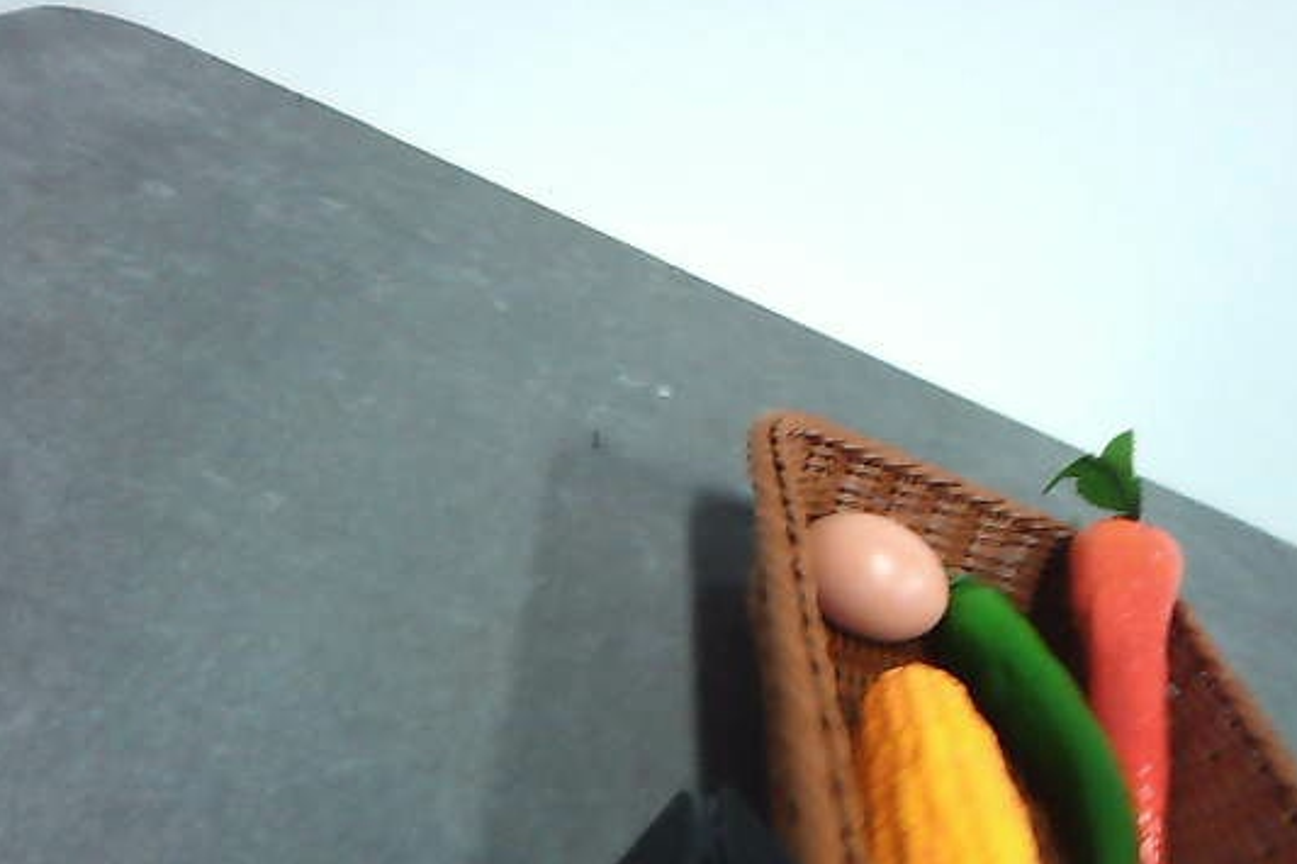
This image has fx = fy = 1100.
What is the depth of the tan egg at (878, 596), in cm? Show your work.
Actual size ≈ 4.6 cm
Endpoints: (878, 517), (878, 641)
Size in the image = 641 − 517 = 124 px
Distance from the camera = focal length × actual size / size in the image = 1100 × 4.6 / 124 = 40.8 cm
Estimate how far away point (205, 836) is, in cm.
24.5
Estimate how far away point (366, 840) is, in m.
0.26
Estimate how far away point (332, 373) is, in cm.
42.9
